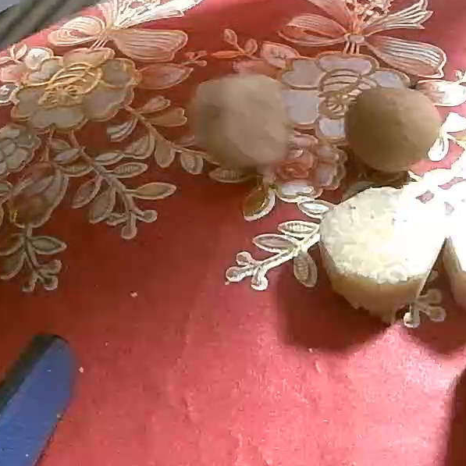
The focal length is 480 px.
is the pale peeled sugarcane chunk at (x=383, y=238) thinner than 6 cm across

yes

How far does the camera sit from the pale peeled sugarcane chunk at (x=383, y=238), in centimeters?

I'd estimate 11.2 cm.

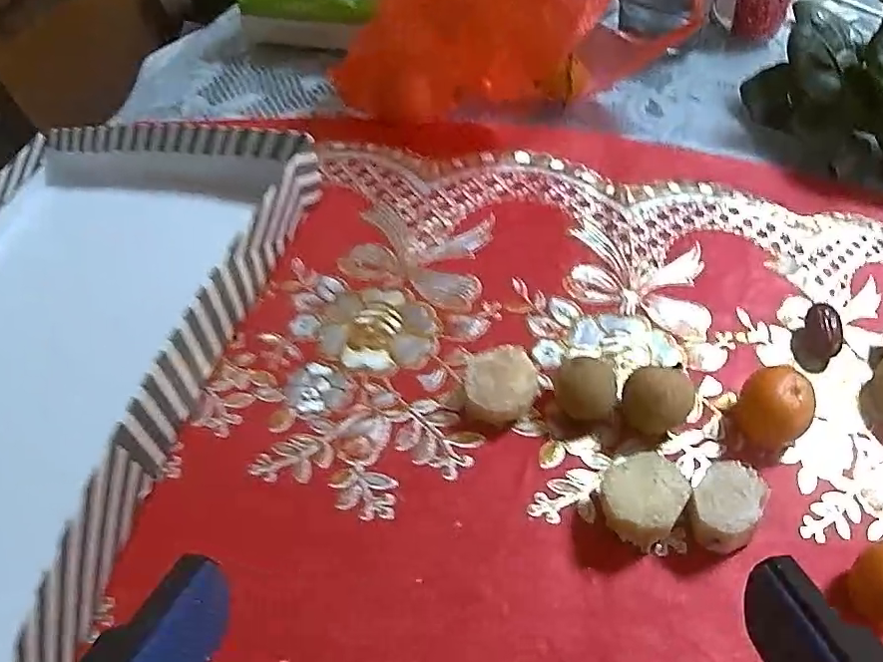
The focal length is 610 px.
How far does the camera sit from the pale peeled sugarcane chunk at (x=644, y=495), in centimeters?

I'd estimate 20.1 cm.

